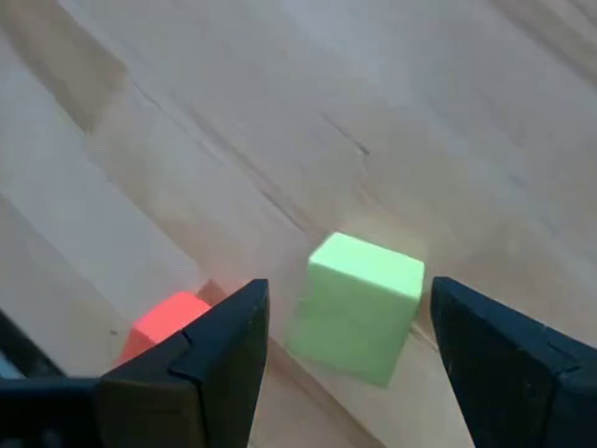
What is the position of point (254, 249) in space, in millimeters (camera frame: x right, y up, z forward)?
(-15, -9, 141)

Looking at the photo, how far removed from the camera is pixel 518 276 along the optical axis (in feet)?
0.378

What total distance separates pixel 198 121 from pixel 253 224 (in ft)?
0.129

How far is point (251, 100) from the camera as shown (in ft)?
0.426

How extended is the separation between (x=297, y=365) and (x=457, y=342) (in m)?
0.073

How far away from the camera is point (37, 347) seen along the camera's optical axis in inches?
7.47

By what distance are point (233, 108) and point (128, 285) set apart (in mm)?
84

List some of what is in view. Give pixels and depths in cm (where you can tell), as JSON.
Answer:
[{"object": "orange-red block", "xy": [166, 326]}, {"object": "yellow-green cube", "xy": [355, 306], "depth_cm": 9.7}]

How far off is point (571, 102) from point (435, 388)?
9.5cm

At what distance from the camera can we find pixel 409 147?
0.384 feet

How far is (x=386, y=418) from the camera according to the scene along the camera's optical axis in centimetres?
14.0

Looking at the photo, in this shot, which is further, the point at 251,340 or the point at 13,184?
the point at 13,184

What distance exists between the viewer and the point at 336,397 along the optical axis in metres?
0.144

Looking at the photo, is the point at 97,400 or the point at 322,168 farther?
the point at 322,168

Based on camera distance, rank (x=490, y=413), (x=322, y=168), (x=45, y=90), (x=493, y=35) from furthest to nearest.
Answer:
(x=45, y=90) → (x=322, y=168) → (x=493, y=35) → (x=490, y=413)

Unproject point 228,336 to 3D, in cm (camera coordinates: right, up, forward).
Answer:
(-1.3, -2.0, 7.3)

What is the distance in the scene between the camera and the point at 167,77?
138 millimetres

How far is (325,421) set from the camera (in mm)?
148
